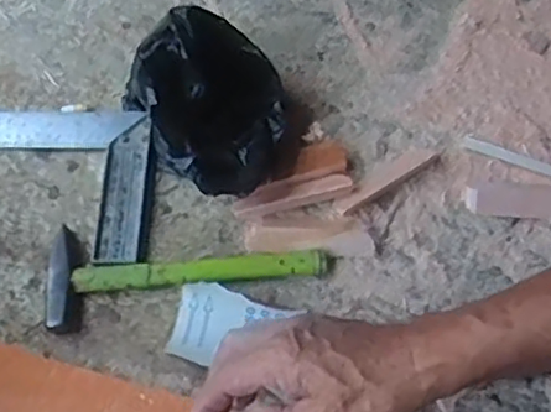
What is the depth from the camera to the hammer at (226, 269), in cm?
64.3
